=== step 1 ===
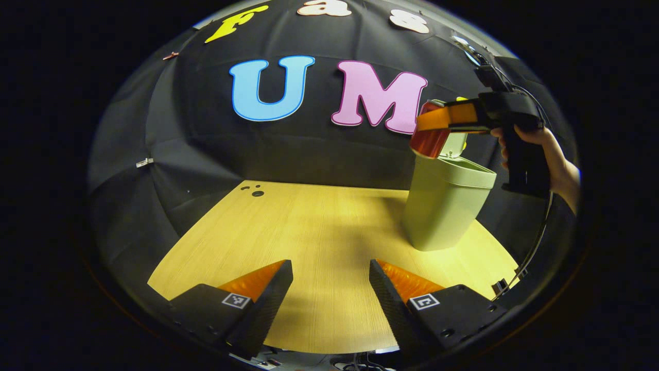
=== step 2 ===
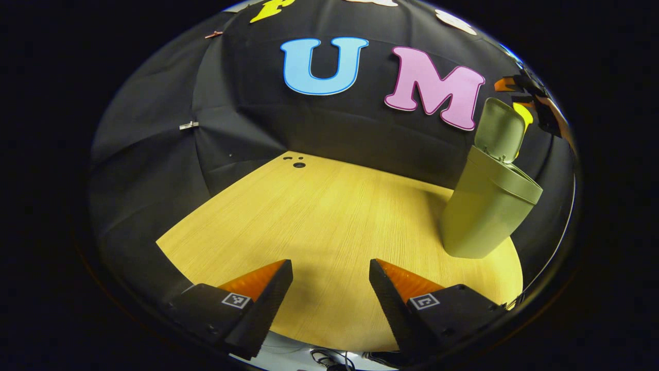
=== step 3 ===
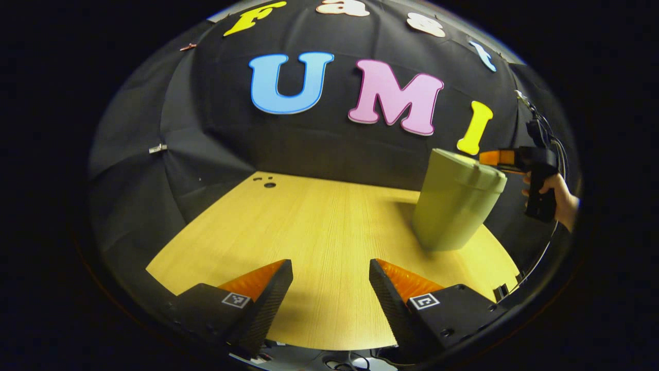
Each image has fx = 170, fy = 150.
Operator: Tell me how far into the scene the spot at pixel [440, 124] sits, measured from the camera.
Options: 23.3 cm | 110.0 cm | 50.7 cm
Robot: 50.7 cm
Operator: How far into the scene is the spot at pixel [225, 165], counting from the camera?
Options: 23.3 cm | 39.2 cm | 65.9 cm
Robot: 65.9 cm
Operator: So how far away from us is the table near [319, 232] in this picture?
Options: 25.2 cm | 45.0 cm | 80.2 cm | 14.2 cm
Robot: 45.0 cm
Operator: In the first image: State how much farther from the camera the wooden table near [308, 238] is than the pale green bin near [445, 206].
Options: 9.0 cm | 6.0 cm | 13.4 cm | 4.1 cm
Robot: 13.4 cm
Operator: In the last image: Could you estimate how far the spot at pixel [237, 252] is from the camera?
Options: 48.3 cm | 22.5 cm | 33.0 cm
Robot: 33.0 cm
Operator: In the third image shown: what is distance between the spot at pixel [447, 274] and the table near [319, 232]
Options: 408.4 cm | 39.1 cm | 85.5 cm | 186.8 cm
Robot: 39.1 cm
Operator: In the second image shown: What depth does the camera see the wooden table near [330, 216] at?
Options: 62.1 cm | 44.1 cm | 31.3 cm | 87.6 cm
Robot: 44.1 cm
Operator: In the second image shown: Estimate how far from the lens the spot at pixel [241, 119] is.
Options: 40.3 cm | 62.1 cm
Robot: 62.1 cm
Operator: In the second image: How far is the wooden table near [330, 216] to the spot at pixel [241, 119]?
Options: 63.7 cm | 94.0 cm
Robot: 63.7 cm
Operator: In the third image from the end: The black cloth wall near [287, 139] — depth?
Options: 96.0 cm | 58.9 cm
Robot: 58.9 cm
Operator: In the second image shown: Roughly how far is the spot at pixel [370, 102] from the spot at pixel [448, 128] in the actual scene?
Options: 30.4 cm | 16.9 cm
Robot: 30.4 cm
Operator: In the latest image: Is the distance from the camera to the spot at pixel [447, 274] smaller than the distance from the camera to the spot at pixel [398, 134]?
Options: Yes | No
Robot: Yes
